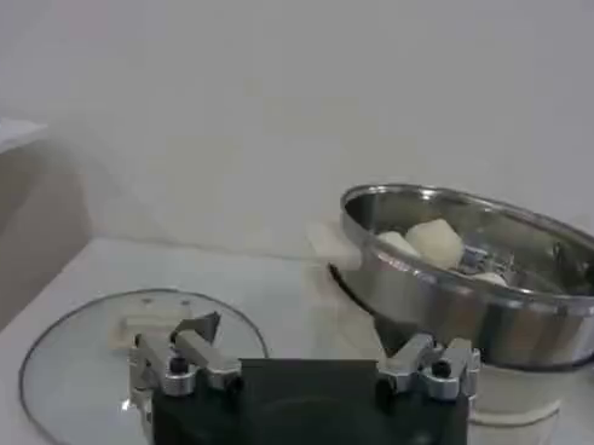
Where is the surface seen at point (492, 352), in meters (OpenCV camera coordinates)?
(0.159, 0.106, 0.330)

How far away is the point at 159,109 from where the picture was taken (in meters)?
0.67

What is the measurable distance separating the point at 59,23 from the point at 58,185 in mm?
279

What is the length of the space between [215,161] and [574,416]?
632 millimetres

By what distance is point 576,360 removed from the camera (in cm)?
34.0

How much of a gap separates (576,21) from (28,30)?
86.0 cm

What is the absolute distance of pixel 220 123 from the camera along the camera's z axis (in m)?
0.68

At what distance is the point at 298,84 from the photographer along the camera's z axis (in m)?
0.65

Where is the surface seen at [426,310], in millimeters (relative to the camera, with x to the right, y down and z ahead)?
(108, 73, 339)

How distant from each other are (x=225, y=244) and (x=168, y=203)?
133 millimetres

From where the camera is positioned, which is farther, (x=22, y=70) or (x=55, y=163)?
(x=55, y=163)

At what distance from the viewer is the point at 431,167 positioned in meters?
0.72

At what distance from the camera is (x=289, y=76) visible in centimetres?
65.0

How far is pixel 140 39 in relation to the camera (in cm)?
62.2

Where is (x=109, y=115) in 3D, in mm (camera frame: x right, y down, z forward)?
(-323, -184, 671)

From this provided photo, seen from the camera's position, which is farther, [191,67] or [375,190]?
[191,67]

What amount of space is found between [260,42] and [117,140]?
0.30m

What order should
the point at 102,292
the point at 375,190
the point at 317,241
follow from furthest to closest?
the point at 102,292 > the point at 375,190 > the point at 317,241

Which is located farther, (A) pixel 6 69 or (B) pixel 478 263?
(A) pixel 6 69

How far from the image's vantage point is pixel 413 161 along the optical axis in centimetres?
71.1

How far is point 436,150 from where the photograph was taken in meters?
0.70

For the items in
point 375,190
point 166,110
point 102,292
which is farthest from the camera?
point 166,110

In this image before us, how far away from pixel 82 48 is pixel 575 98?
0.81m
